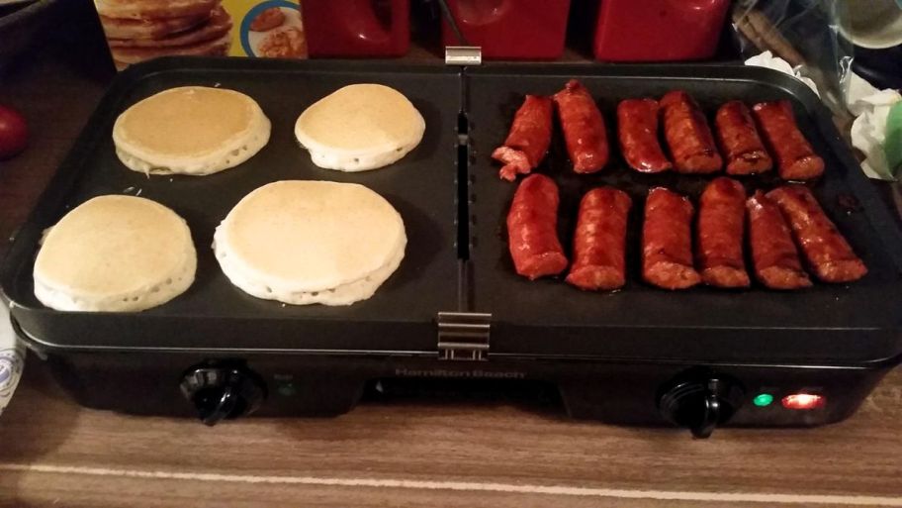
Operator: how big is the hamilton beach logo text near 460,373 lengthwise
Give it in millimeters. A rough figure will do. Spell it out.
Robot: Seventy-five millimetres
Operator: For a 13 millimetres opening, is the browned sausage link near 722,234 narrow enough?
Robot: No
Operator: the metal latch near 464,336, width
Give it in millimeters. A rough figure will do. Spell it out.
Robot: Twenty-seven millimetres
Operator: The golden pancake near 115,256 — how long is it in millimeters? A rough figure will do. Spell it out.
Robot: Ninety-three millimetres
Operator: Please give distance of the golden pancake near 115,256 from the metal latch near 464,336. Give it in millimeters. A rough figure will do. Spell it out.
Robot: Two hundred eight millimetres
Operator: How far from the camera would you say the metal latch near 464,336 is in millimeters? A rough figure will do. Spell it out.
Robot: Six hundred twenty-eight millimetres
